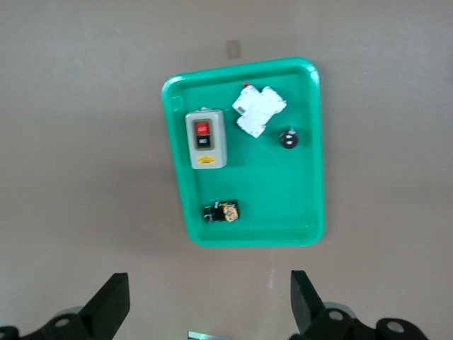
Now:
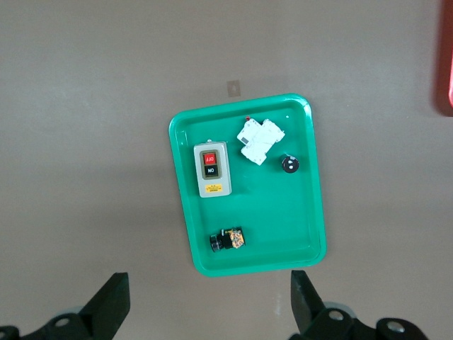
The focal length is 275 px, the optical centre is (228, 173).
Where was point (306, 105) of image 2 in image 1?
[313, 72]
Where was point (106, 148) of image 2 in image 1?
[102, 111]
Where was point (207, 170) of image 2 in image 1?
[199, 140]
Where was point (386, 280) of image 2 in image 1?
[387, 267]
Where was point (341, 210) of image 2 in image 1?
[345, 191]
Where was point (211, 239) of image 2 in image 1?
[204, 210]
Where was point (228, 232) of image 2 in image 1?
[222, 205]
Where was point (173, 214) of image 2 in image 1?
[168, 182]
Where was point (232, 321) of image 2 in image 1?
[225, 289]
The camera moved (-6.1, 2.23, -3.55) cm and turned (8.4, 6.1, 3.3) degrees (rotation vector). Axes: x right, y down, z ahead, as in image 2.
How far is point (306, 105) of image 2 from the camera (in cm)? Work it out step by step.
Match in image 1: (313, 72)
Lens distortion: small
With the camera's turn undone = (313, 72) rotated by (-8.4, -6.1, -3.3) degrees = (275, 114)
Shift in x = 275 - 306 = -31 px
Pixels from centre = 275 - 228 = 47 px
Depth = (focal length * move right - pixels from centre * move ahead) / shift = (275 * (-6.1) - 47 * (-3.55)) / (-31) = (-1677.5 - (-166.85)) / (-31) = -1510.65 / (-31) = 48.7 cm
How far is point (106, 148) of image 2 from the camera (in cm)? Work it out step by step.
Match in image 1: (102, 111)
Lens distortion: small
With the camera's turn undone = (102, 111) rotated by (-8.4, -6.1, -3.3) degrees = (65, 158)
Shift in x = 65 - 106 = -41 px
Pixels from centre = 65 - 228 = -163 px
Depth = (focal length * move right - pixels from centre * move ahead) / shift = (275 * (-6.1) - (-163) * (-3.55)) / (-41) = (-1677.5 - 578.65) / (-41) = -2256.15 / (-41) = 55.0 cm
